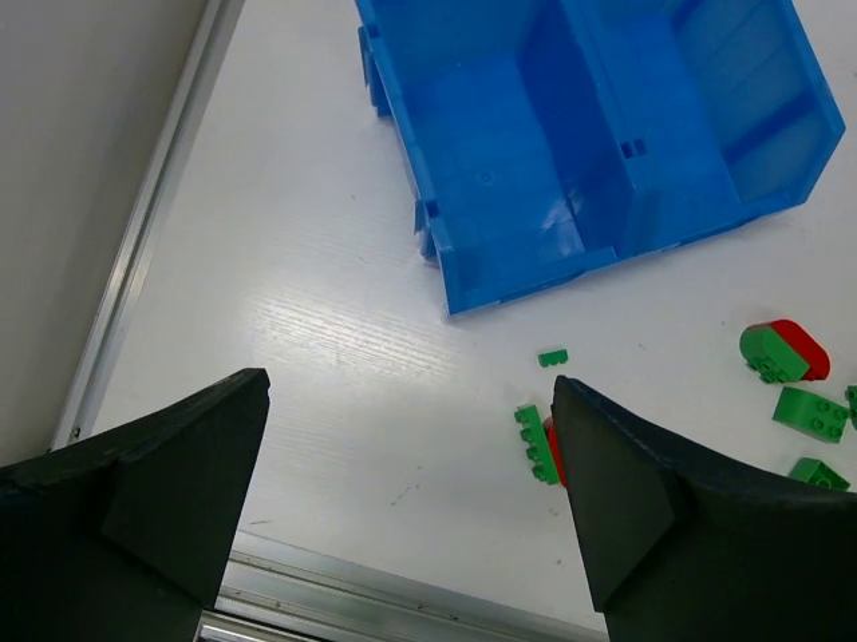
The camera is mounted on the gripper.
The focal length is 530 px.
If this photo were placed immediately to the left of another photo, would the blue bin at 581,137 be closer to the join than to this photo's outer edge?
yes
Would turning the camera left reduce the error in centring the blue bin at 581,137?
no
